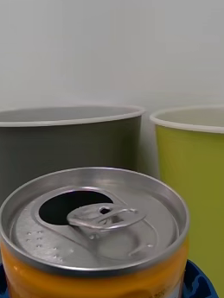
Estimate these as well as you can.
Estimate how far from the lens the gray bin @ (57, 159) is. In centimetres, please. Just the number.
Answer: 31.2
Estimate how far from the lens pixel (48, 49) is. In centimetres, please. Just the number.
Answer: 48.9
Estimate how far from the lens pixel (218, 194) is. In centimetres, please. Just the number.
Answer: 25.1
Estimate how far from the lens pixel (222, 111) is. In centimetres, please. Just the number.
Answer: 39.7
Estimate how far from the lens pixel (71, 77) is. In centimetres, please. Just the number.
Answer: 48.4
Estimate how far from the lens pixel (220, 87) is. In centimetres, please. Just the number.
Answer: 40.5
